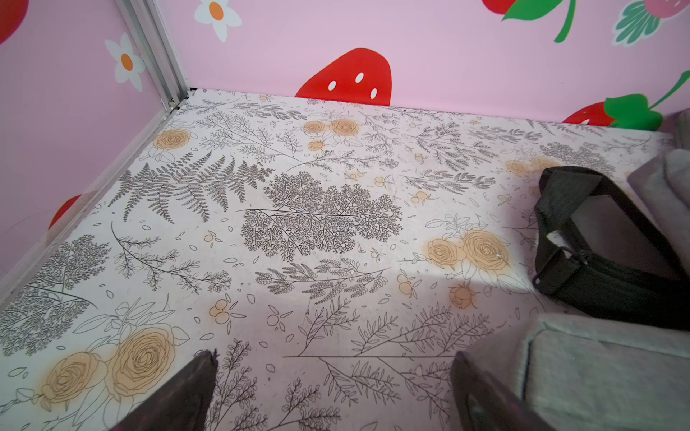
What depth would a depth sensor at the camera report for the table seen at column 336, row 261 in mm? Answer: 202
Please tell me the depth of the surface at column 335, row 409 as seen from the camera. Answer in mm. Answer: 143
From where the camera sits, does the surface at column 469, row 86 lie nearer than the surface at column 378, row 202? Yes or no? Answer: no
